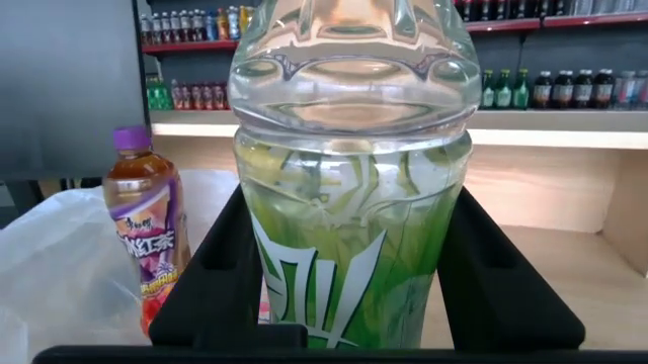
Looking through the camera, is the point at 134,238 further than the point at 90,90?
No

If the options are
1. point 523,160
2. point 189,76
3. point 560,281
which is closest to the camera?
point 560,281

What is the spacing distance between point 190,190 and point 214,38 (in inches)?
62.93

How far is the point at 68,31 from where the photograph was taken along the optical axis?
520 millimetres

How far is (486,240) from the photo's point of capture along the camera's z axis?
88 mm

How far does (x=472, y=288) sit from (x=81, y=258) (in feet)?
1.38

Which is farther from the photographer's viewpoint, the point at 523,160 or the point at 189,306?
the point at 523,160

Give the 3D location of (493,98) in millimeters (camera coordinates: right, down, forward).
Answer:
(848, -414, 1649)

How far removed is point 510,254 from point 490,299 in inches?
0.70

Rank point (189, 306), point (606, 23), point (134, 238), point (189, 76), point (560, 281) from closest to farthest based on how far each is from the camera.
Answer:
point (189, 306), point (134, 238), point (560, 281), point (606, 23), point (189, 76)

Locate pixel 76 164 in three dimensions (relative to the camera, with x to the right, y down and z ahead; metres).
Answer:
(-0.417, -0.029, 0.553)

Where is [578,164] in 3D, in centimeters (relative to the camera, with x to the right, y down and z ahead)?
(37.1, -2.5, 47.9)

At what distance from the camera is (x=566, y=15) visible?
144.7 centimetres

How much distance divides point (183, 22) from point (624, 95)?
83.20 inches

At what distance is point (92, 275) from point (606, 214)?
69.9 centimetres

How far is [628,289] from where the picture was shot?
38.8cm

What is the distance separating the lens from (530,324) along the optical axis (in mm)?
64

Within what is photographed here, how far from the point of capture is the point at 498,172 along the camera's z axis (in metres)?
0.52

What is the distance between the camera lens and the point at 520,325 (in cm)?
6.4

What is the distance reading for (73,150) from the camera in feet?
1.80

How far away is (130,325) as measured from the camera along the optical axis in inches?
14.58

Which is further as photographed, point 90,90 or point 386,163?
point 90,90

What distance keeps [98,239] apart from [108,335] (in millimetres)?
105
